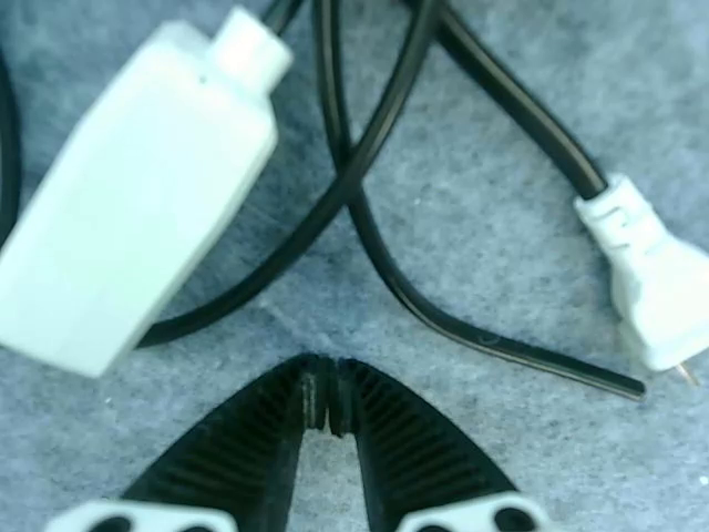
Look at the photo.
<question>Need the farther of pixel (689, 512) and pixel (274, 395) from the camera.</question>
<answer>pixel (689, 512)</answer>
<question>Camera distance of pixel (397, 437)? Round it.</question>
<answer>about 4 in</answer>
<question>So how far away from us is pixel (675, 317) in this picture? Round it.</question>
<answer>about 4 in</answer>
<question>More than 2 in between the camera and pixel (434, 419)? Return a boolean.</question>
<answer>true</answer>
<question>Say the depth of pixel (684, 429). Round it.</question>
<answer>about 5 in</answer>
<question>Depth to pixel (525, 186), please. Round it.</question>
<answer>about 4 in</answer>
